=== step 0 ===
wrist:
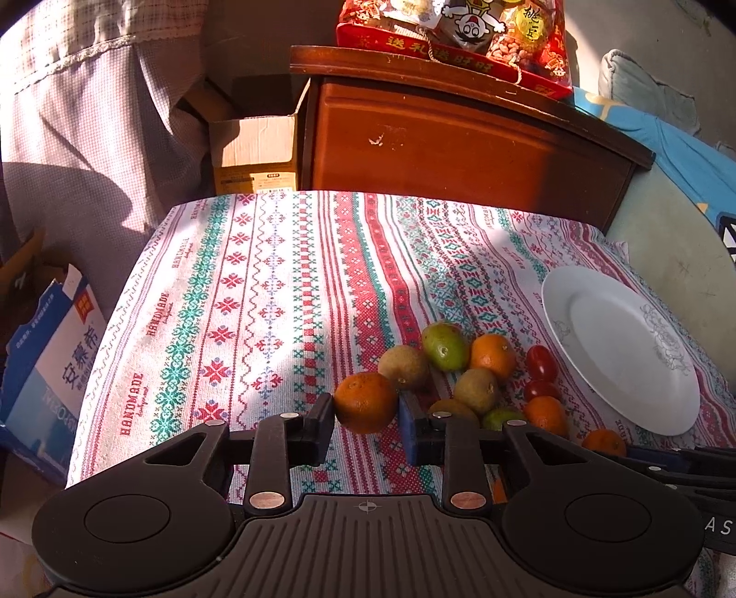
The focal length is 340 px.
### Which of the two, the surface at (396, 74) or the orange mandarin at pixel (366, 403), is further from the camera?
Probably the surface at (396, 74).

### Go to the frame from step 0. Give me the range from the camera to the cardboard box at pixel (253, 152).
42.5 cm or so.

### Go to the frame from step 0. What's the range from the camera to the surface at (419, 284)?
26.7 cm, roughly.

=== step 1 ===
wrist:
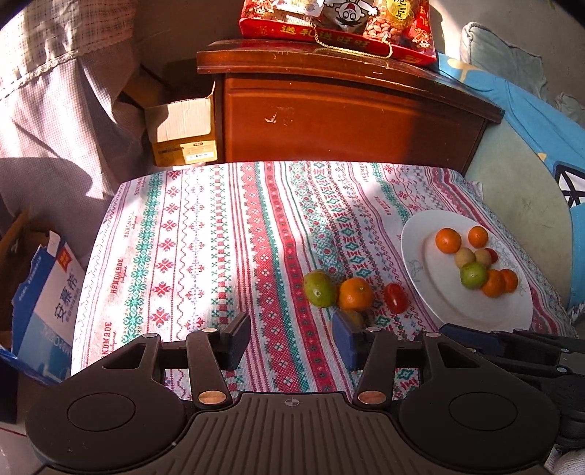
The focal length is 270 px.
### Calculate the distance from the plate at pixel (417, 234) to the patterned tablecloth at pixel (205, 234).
About 24.2 cm, straight-line.

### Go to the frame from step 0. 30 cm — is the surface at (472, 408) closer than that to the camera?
Yes

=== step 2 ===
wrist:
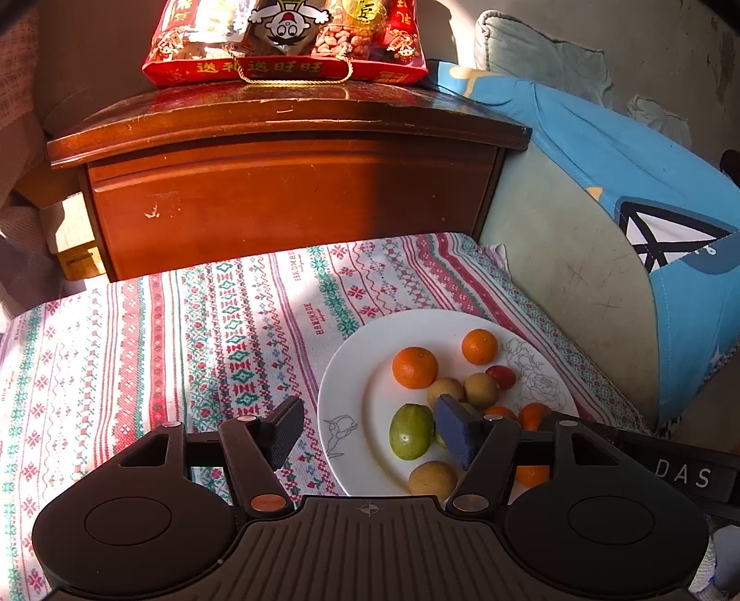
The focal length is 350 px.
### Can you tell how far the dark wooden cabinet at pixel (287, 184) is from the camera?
30.2 cm from the camera.

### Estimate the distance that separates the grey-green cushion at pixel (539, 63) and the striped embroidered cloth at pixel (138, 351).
I get 74.9 cm.

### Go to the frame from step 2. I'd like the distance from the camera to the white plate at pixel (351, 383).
I'd estimate 24.1 cm.

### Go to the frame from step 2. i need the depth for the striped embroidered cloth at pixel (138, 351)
That's 23.9 cm.

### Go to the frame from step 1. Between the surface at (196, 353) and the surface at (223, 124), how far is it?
About 33.5 cm.

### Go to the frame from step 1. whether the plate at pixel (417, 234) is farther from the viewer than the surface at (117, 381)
Yes

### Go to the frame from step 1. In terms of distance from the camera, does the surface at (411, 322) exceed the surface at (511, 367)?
Yes

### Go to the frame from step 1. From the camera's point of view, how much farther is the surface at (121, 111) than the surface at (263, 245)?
By about 7.0 cm.

